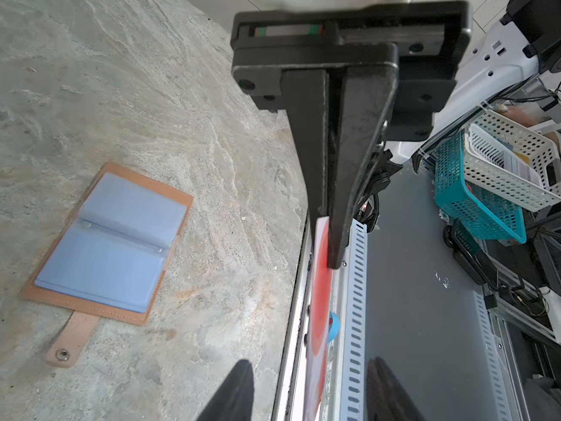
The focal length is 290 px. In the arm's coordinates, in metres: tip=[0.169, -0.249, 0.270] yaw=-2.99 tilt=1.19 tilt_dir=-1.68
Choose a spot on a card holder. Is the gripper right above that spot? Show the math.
Card holder: pixel (112, 243)
Spot straight below the gripper: (163, 411)
Error right in the picture ≈ -0.092 m
Error up in the picture ≈ 0.138 m
Picture right, in the arm's axes = (cos(yaw), sin(yaw)) = (cos(-2.99), sin(-2.99)) = (-0.989, -0.151)
Picture up, in the arm's axes = (-sin(yaw), cos(yaw)) = (0.151, -0.989)
Move = error right * picture right + error up * picture up = -0.092 * (-0.989, -0.151) + 0.138 * (0.151, -0.989) = (0.112, -0.123) m
Target = tip + move = (0.169, -0.249) + (0.112, -0.123) = (0.281, -0.372) m
Length of the move = sqrt(0.112^2 + (-0.123)^2) = 0.166 m
Lined up (within 0.02 m)? 0.166 >= 0.02, so no
